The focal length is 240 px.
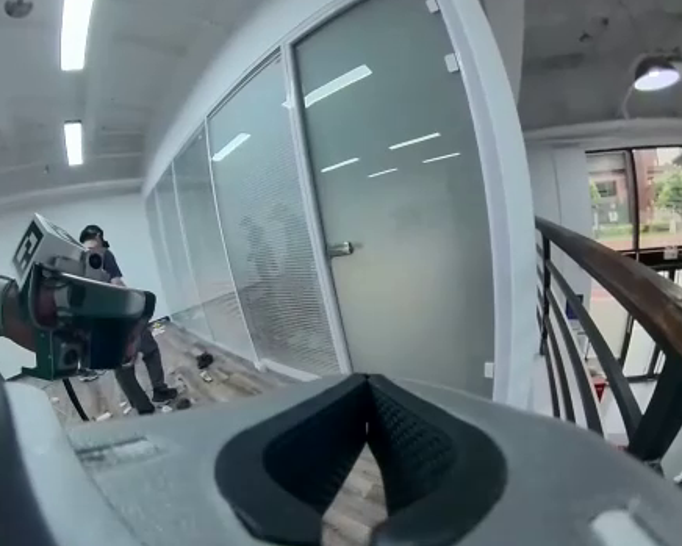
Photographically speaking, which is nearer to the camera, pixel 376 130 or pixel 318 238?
pixel 376 130

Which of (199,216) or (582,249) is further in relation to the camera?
(199,216)

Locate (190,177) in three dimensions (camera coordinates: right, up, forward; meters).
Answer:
(-1.604, 0.964, 2.187)

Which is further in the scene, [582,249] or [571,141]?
[571,141]

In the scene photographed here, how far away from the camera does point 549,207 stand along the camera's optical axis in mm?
2523

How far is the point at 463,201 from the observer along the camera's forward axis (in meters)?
0.851

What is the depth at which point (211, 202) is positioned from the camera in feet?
6.487

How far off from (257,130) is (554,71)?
12.679ft

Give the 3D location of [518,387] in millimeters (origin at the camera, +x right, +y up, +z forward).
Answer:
(790, -541, 855)

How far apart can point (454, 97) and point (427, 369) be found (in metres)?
1.315

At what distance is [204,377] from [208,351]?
690mm

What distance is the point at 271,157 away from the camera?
139.2cm

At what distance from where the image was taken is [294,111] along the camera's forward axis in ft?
3.866

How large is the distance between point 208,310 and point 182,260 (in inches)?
31.59

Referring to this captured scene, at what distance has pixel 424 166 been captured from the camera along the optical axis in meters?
0.904

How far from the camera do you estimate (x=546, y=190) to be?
8.133 feet

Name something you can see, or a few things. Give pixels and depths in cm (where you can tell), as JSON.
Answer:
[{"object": "small metal handle", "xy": [338, 249], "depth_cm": 128.8}, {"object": "glass partition wall", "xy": [218, 246]}, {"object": "wooden handrail", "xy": [679, 340]}, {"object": "frosted glass door", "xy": [398, 199]}]

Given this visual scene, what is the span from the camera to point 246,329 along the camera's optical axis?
2163 mm
